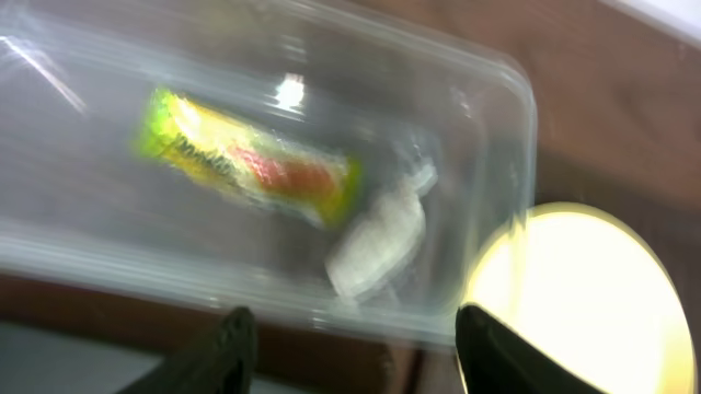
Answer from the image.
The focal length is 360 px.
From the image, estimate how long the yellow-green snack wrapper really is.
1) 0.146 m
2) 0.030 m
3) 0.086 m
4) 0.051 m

1)

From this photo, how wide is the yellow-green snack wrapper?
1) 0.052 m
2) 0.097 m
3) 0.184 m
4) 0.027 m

1)

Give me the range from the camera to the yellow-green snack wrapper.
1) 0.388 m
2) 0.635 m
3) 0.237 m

3)

